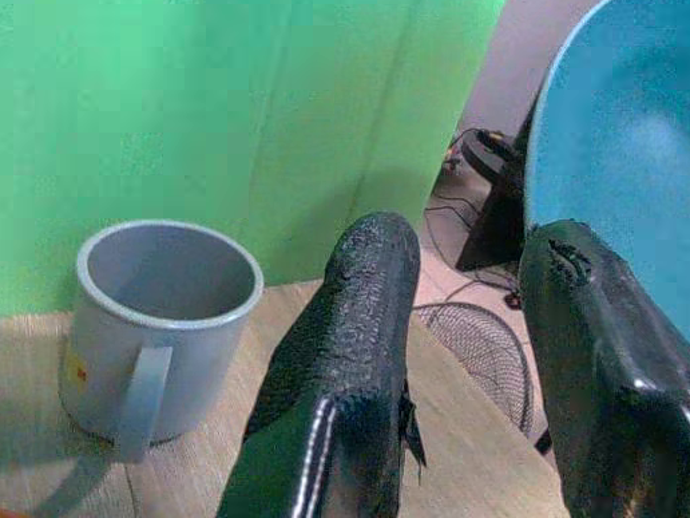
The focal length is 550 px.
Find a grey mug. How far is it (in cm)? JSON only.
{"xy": [158, 323], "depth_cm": 24.6}
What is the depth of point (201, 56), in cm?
30.9
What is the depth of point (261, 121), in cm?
35.5
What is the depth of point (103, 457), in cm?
27.6
